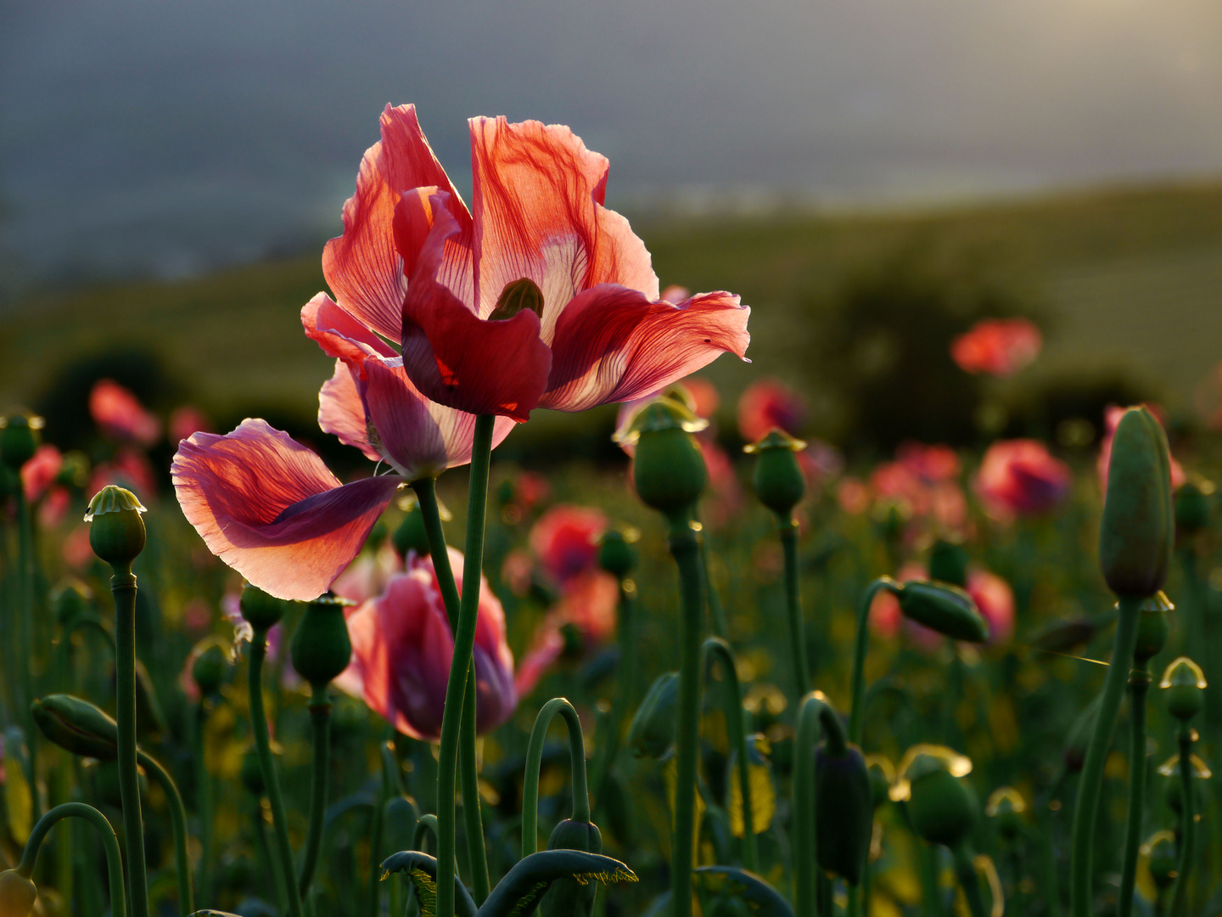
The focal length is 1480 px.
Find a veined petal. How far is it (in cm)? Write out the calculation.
Location: (374, 218)
Edges: (361, 321), (413, 105)
Span in pixels = sqrt((413 - 361)**2 + (321 - 105)**2) = 222 px
Actual span ~ 4.8 cm
Depth = focal length * actual span / span in pixels = 1480 * 4.8 / 222 = 32.0 cm
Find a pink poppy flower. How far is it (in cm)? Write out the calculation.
Location: (524, 255)
Edges: (349, 200), (741, 355)
Span in pixels = sqrt((741 - 349)**2 + (355 - 200)**2) = 422 px
Actual span ~ 9.1 cm
Depth = focal length * actual span / span in pixels = 1480 * 9.1 / 422 = 31.9 cm
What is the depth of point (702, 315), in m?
0.311
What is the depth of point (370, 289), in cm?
32.7
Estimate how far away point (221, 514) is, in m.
0.317
